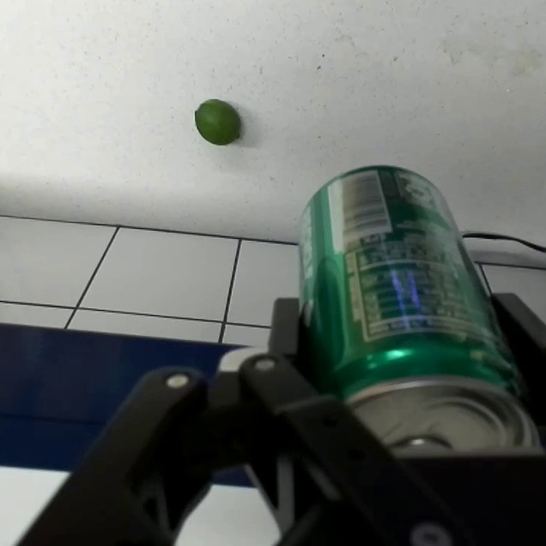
Seen from the camera, in which direction would pushing the barcode at pixel (364, 202) sideways never bring it nearer to the green lime at pixel (215, 116): right or left?
[1] right
[2] left
-> 1
If a function returns true when its first argument is nearer the camera, does `check(the can at pixel (404, 340), the green lime at pixel (215, 116))` return true?
[1] no
[2] yes
-> 2
Suppose scene points in front of the lens get negative z values. Which object's z is the maximum of the two, the green lime at pixel (215, 116) or the can at pixel (404, 340)?
[1] the green lime
[2] the can
-> 2
Reading the picture as a north-up map, is the can at pixel (404, 340) further north than the barcode at pixel (364, 202)?
[1] no
[2] yes
-> 1
Dragging a cursor across the photo from the right edge to the left edge, which would it pass first, the green lime at pixel (215, 116) or the can at pixel (404, 340)?
[1] the green lime
[2] the can
-> 2
Suppose the can at pixel (404, 340) gets flicked horizontally so it leaves the picture as soon as possible. Does it go right or left?
[1] right
[2] left
-> 1
